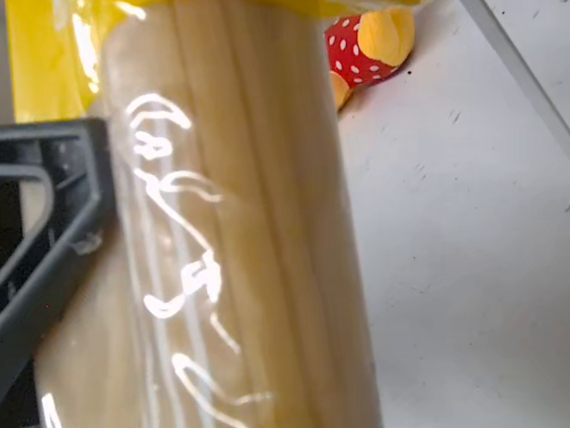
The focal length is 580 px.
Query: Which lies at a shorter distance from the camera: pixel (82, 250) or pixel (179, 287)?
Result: That's pixel (179, 287).
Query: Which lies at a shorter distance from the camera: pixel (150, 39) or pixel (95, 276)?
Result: That's pixel (150, 39).
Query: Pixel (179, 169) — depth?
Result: Approximately 7.8 cm.
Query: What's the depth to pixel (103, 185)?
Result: Maybe 9.6 cm.
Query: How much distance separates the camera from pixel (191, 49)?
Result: Roughly 8.0 cm from the viewpoint.
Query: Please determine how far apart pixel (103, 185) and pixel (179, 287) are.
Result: 2.7 cm or so.
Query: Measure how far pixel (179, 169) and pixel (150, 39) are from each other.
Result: About 1.7 cm.
